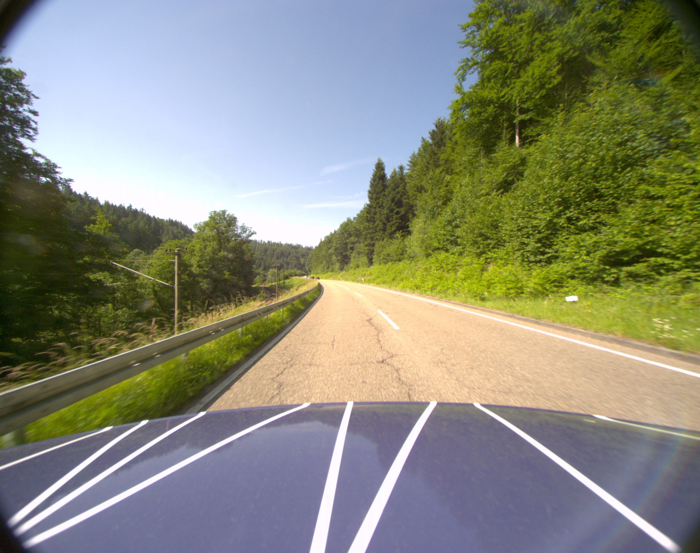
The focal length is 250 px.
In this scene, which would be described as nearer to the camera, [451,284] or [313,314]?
[313,314]

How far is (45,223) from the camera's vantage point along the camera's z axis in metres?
19.1

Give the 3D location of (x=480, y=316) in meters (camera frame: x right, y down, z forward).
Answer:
(4.91, 1.42, 9.32)

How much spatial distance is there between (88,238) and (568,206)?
3673cm

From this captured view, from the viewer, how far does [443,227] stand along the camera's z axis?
22794 millimetres

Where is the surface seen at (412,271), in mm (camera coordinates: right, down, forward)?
(6153, -756, 24637)

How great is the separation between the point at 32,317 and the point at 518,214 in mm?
32459

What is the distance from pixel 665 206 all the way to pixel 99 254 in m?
38.5

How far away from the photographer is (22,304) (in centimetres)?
1664

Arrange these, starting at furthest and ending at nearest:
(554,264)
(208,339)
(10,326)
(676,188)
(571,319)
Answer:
(10,326) → (554,264) → (676,188) → (571,319) → (208,339)

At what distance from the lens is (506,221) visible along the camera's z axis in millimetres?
14145

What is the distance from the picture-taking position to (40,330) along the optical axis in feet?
59.2

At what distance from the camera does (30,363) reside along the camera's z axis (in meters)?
17.6

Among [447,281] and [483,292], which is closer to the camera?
[483,292]

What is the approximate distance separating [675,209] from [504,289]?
5.63 meters

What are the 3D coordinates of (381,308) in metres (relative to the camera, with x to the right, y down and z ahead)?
(1.54, 1.49, 12.62)

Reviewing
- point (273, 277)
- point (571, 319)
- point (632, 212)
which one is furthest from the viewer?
point (273, 277)

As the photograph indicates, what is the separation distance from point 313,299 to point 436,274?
32.7 feet

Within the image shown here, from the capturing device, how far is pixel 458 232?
2128 centimetres

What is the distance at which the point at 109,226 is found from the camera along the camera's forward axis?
105 feet

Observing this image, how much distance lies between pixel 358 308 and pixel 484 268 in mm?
8938

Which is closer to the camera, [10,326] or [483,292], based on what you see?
[483,292]

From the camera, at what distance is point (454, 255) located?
877 inches
